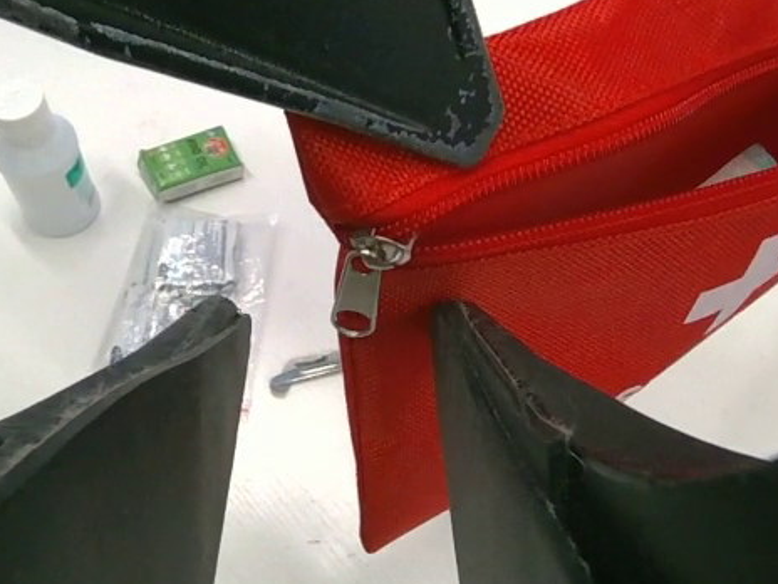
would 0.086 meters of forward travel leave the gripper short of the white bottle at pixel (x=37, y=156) Yes.
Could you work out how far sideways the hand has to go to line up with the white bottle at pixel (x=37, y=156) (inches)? Left: 6 inches.
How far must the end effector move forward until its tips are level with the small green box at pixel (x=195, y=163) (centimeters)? 24 centimeters.
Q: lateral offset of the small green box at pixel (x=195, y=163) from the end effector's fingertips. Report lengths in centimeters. Left: 10 centimeters.
